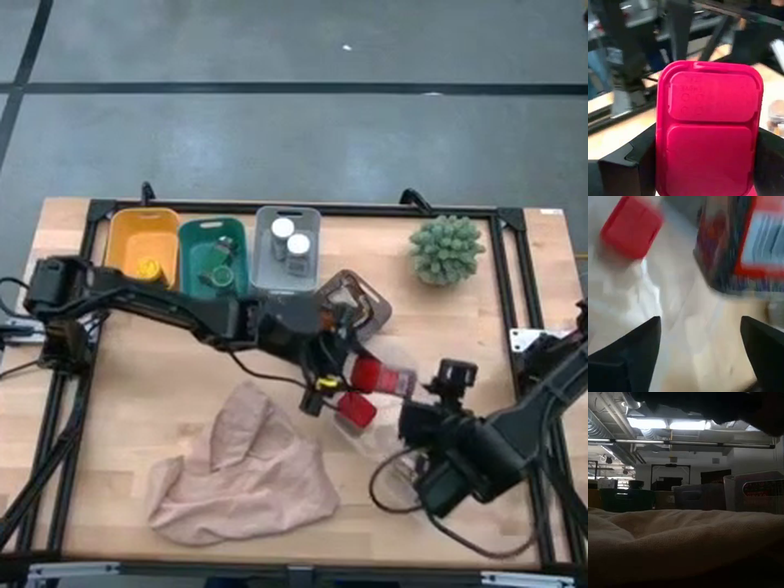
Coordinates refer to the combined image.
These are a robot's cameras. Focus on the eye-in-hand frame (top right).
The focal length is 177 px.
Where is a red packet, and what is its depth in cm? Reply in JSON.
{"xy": [708, 130], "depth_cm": 7.6}
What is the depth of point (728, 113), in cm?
7.5
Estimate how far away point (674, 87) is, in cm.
7.3
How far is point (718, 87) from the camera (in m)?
0.073
